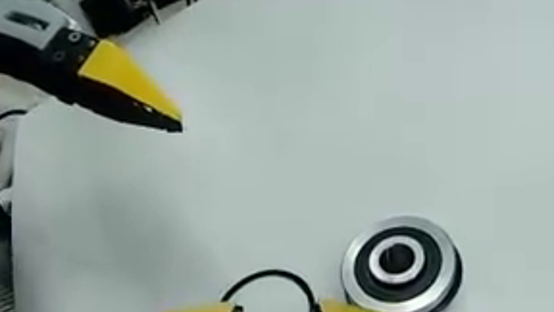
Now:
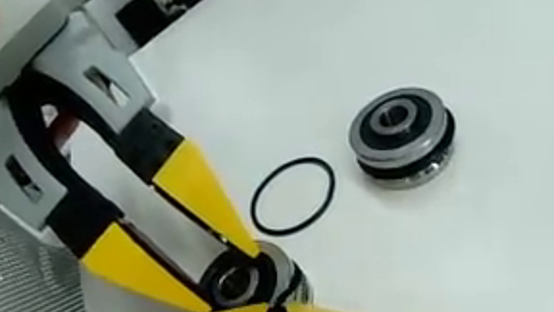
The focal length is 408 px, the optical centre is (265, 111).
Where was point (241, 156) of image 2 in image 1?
[203, 246]
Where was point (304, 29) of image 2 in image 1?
[284, 85]
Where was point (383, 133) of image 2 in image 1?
[385, 280]
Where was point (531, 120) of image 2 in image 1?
[543, 268]
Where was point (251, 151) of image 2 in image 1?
[215, 241]
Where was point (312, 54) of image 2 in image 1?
[292, 123]
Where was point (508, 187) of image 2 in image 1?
out of view
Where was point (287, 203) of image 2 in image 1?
out of view
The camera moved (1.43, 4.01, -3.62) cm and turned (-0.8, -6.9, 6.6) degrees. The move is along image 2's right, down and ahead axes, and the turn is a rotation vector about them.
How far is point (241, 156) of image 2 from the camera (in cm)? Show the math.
Match in image 1: (203, 246)
Lens distortion: too large to triangulate
Estimated depth ≈ 23.2 cm
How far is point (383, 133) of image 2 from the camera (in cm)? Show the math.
Match in image 1: (385, 280)
Lens distortion: too large to triangulate
Estimated depth ≈ 15.4 cm
